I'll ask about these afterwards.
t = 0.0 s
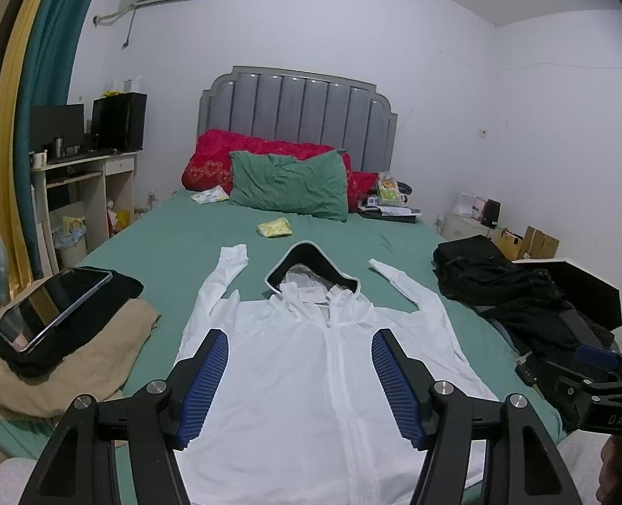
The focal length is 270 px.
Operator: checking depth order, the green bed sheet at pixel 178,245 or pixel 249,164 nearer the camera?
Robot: the green bed sheet at pixel 178,245
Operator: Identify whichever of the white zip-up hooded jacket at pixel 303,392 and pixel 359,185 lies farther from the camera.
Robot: pixel 359,185
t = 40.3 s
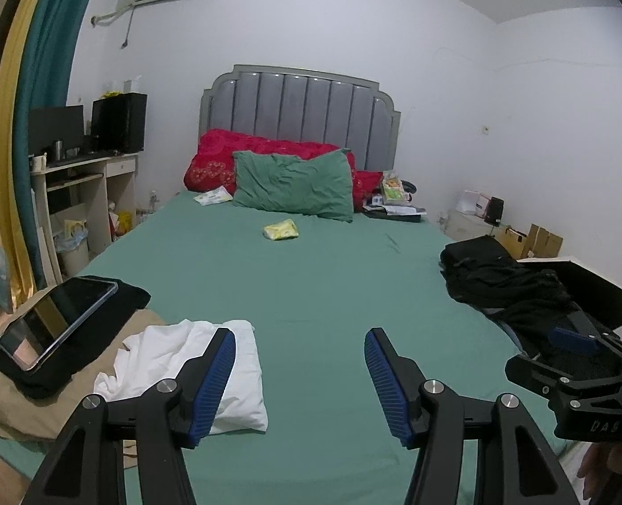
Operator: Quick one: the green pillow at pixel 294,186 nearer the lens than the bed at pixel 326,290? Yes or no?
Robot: no
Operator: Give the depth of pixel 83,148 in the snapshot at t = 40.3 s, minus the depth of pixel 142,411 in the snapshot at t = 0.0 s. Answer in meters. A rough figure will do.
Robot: 1.22 m
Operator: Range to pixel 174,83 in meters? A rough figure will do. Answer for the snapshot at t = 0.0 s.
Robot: approx. 1.56 m
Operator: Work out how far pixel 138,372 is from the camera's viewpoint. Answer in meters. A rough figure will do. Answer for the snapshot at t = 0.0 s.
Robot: approx. 0.34 m
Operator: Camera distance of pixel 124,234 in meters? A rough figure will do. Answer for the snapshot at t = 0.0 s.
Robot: approx. 0.82 m
